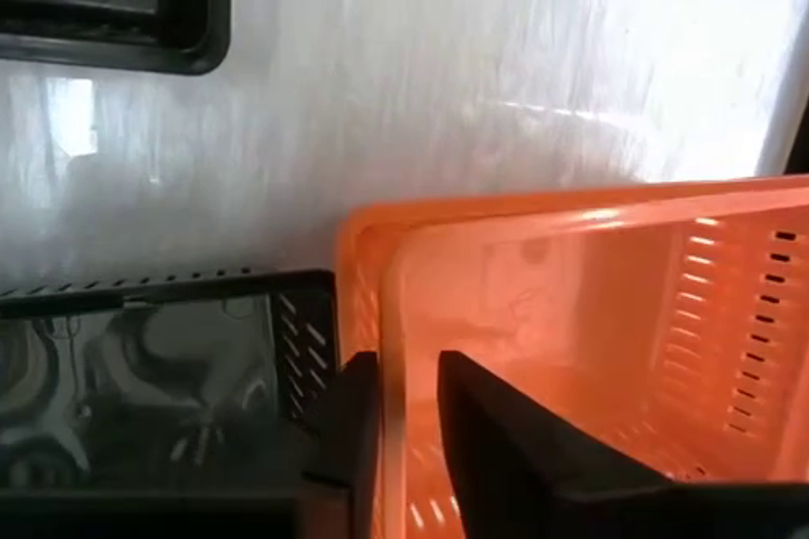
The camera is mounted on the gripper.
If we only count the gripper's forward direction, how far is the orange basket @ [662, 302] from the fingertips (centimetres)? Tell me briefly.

About 9.8 cm, forward only.

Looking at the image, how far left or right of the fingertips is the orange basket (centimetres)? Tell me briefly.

10.3 cm right to line up with the orange basket.

